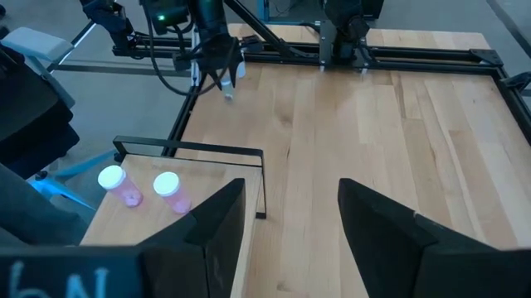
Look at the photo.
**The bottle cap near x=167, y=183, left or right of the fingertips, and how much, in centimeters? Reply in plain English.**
To be in line with the bottle cap near x=167, y=183, the fingertips should slide 11.5cm left.

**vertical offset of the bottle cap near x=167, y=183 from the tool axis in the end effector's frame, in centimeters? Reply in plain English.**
The TCP, moving up or down in the gripper's own frame to center on the bottle cap near x=167, y=183, needs to go 8.1cm down.

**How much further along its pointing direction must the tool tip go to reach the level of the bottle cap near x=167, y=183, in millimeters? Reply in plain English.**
Only counting the approach direction, the bottle cap near x=167, y=183 is forward of the fingertip plane by 155mm.

